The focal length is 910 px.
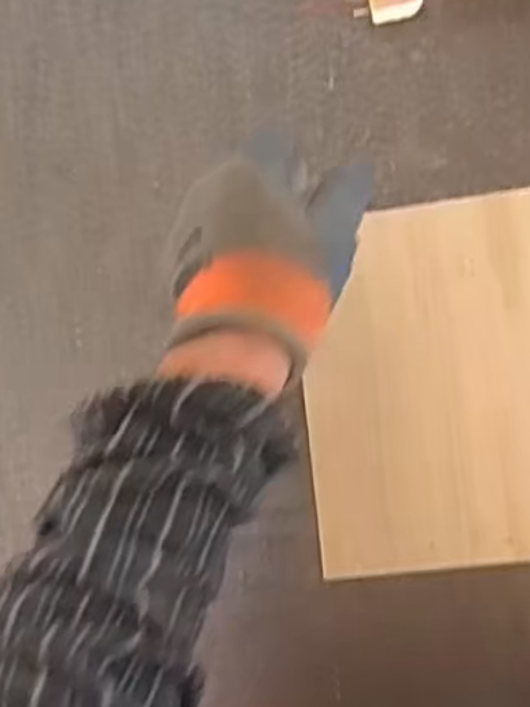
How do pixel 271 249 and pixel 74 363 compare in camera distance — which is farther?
pixel 74 363

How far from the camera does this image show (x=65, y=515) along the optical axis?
0.375 m

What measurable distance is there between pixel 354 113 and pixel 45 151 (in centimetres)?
21.4

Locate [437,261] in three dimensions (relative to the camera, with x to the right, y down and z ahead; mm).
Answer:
(109, -57, 575)

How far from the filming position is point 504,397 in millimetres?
554

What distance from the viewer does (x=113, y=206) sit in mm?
624

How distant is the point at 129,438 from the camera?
1.291 ft

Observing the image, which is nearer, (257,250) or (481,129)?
(257,250)

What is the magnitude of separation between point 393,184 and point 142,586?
33.9 centimetres

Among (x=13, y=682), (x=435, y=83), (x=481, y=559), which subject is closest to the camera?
(x=13, y=682)

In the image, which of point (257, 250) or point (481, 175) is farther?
point (481, 175)

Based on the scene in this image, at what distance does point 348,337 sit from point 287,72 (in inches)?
7.29

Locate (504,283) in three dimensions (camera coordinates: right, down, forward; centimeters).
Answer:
(15.1, -4.3, 56.8)

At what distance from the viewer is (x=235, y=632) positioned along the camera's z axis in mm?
585

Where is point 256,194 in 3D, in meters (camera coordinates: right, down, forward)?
(-0.004, -0.076, 0.438)

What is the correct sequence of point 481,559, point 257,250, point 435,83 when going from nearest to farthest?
point 257,250 → point 481,559 → point 435,83

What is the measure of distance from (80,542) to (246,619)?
0.246 metres

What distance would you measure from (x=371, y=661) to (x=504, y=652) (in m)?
0.084

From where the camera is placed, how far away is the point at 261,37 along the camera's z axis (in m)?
0.621

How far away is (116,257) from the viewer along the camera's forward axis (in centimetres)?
61.9

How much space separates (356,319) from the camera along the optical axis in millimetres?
576

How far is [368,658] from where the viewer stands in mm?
570

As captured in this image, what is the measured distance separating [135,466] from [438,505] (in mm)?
233
